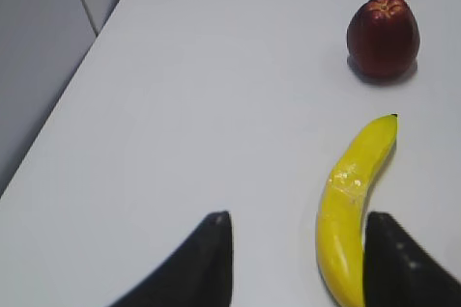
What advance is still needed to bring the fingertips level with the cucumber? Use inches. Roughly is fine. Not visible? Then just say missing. missing
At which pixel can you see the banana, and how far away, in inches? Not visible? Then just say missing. (x=350, y=210), 15in
